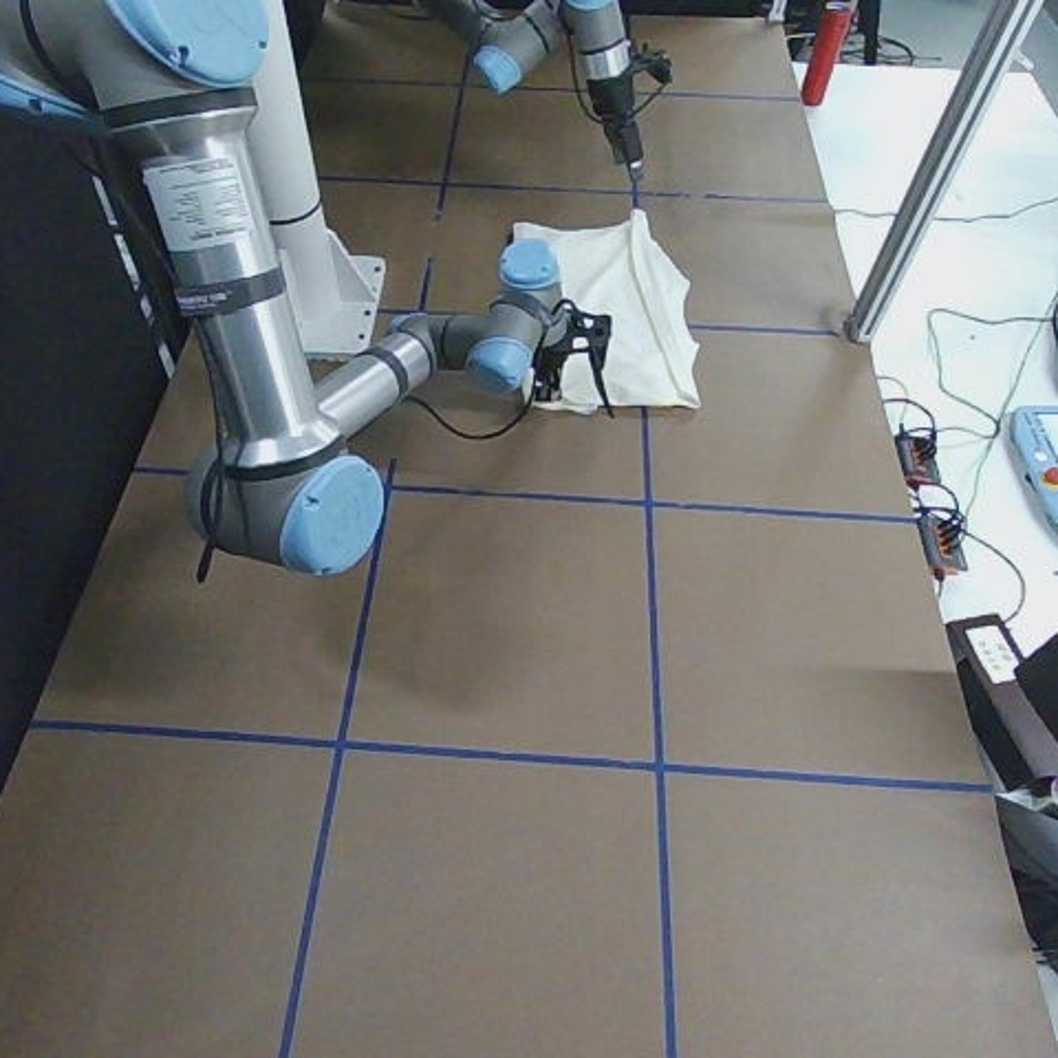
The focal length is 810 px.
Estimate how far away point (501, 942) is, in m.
0.894
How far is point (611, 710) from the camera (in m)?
1.047
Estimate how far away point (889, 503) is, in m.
1.232
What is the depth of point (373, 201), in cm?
166.7
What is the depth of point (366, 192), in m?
1.691
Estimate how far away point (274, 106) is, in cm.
112.9
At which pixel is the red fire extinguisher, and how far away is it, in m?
(829, 36), 1.962 m
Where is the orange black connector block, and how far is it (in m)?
(918, 455), 1.375 m
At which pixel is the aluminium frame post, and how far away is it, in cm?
(911, 245), 126.0 cm
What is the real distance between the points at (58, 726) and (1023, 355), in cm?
174.6
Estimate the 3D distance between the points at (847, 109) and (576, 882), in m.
2.024
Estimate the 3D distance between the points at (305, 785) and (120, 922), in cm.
23.9
